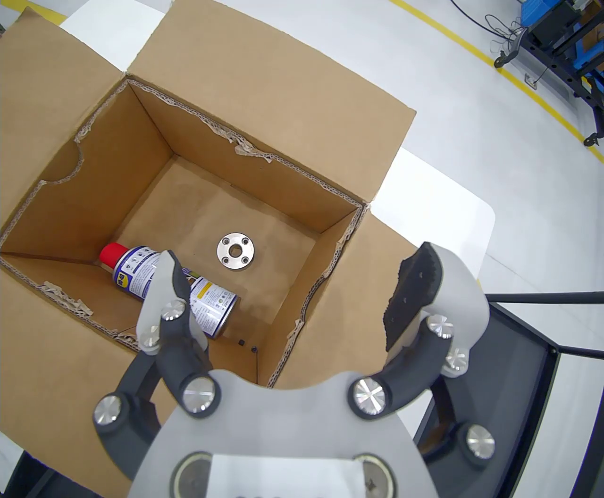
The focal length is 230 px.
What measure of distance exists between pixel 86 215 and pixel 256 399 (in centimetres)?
35.2

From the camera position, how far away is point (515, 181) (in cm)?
129.4

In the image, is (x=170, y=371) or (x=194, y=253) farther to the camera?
(x=194, y=253)

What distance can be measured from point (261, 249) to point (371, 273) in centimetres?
19.6

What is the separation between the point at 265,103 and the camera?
0.238 meters

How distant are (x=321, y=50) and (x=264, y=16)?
1.353ft

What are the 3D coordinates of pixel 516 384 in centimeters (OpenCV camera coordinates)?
(70.4, 44.7, 62.3)

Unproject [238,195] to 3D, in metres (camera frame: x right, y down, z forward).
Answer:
(-0.093, -0.077, 0.388)

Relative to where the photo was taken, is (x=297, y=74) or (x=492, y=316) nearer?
(x=297, y=74)

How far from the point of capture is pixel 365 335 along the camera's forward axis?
23.1cm

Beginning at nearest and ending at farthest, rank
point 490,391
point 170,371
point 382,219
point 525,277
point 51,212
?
point 170,371 < point 51,212 < point 382,219 < point 490,391 < point 525,277

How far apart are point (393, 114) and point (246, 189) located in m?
0.237

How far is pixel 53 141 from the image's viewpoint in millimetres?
211

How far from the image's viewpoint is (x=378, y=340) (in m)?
0.233

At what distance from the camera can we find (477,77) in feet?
4.675

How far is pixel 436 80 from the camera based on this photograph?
53.69 inches

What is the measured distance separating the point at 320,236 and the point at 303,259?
0.155 ft

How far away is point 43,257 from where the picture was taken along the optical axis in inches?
9.78

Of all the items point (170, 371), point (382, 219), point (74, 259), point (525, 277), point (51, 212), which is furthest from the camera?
point (525, 277)

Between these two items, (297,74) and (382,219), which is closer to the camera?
(297,74)

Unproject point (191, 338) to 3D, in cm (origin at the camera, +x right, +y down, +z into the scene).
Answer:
(-3.7, 3.6, 8.2)

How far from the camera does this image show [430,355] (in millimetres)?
62

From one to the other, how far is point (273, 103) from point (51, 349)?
313 millimetres
